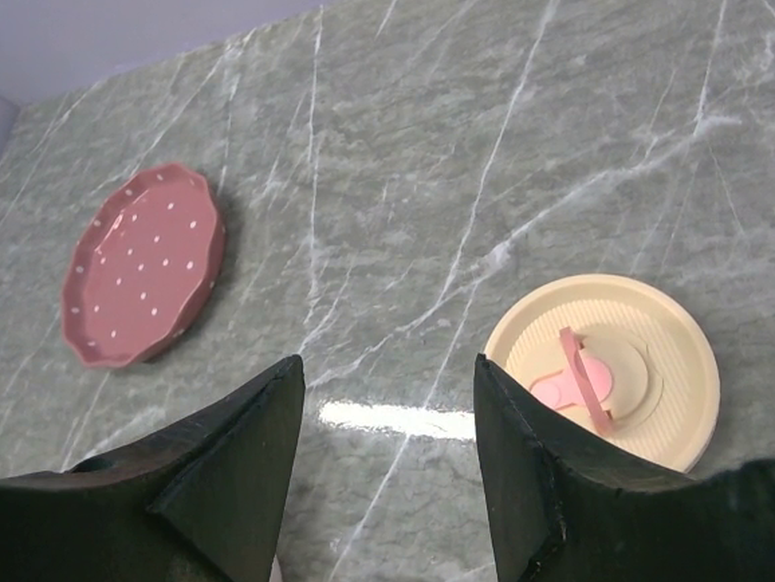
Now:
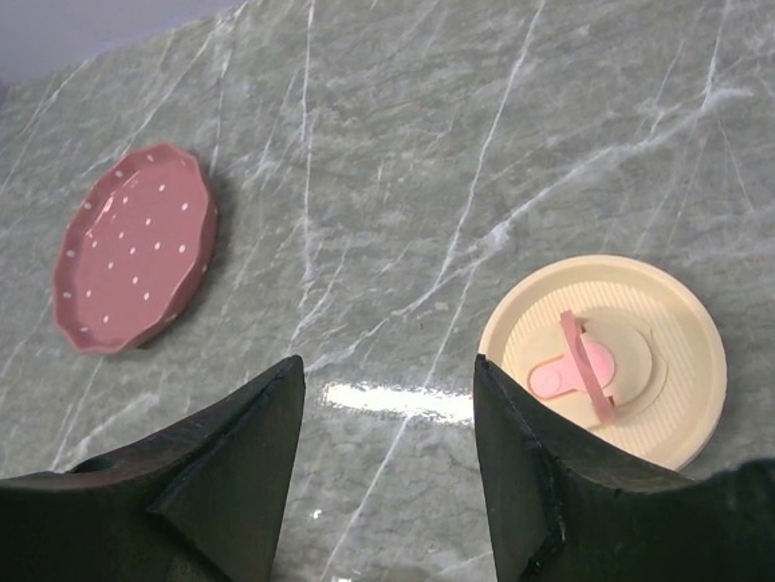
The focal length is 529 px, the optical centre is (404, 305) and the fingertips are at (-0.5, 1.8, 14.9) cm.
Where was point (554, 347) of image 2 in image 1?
[554, 363]
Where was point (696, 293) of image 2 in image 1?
[690, 310]
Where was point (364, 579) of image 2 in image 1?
out of view
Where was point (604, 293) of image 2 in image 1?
[601, 310]
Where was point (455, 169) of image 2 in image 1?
[457, 191]
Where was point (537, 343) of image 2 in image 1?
[537, 359]
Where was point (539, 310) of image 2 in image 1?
[539, 327]
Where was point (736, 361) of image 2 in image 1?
[729, 377]
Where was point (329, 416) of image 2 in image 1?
[333, 429]
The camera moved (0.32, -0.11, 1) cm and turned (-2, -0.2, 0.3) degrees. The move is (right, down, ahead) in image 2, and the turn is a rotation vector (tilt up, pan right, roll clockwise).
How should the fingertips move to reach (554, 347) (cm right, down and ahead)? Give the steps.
Same point in image 1: (554, 363)
Lens distortion: small
Corrected for the turn = (554, 363) rotated by (2, 0.2, -0.3) degrees = (556, 344)
Shift in y = 344 - 347 = -3 px, too small to triangulate
Depth ≈ 26.6 cm
Right of the camera = (x - centre x) · depth / focal length = (554 - 404) · 26.6 / 529 = 7.5 cm
Down from the camera = (y - centre y) · depth / focal length = (347 - 305) · 26.6 / 529 = 2.1 cm
From the fingertips = (right, down, depth) - fingertips = (7.5, 2.1, 26.6) - (-0.5, 1.8, 14.9) = (8.0, 0.3, 11.7) cm
Is that point where the fingertips would close? no
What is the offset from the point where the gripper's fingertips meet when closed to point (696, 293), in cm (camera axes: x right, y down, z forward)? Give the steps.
Same point in image 1: (690, 310)
Lens distortion: small
Corrected for the turn = (690, 310) rotated by (2, 0.2, -0.3) degrees = (692, 290)
Shift in x = 692 - 696 = -4 px, too small to triangulate
Depth ≈ 25.9 cm
Right of the camera = (x - centre x) · depth / focal length = (696 - 404) · 25.9 / 529 = 14.3 cm
Down from the camera = (y - centre y) · depth / focal length = (293 - 305) · 25.9 / 529 = -0.6 cm
From the fingertips = (right, down, depth) - fingertips = (14.3, -0.6, 25.9) - (-0.5, 1.8, 14.9) = (14.8, -2.4, 11.0) cm
Is that point where the fingertips would close? no
